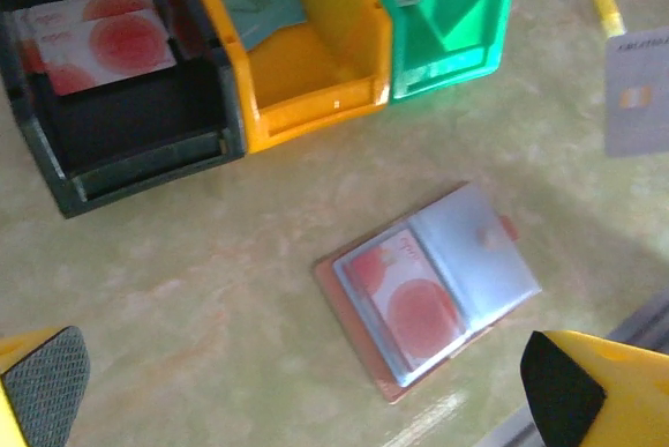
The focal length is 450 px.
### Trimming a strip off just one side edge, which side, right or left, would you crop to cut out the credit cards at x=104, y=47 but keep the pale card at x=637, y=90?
left

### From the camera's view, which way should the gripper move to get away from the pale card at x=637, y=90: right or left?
left

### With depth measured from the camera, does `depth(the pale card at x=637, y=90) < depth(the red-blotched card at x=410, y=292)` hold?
yes

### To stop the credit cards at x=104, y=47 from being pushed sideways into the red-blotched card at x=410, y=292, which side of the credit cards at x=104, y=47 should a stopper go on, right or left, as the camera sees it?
right

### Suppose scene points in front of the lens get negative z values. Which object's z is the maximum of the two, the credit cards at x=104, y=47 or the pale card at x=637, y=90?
the pale card

